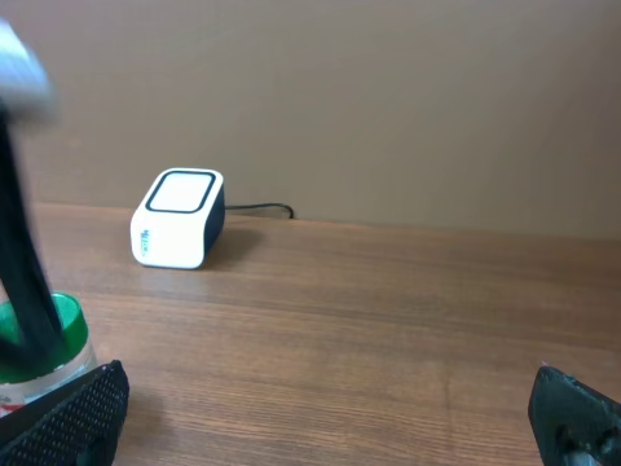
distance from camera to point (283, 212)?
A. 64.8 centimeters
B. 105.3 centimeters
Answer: A.
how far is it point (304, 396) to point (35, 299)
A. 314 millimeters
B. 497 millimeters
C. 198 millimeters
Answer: C.
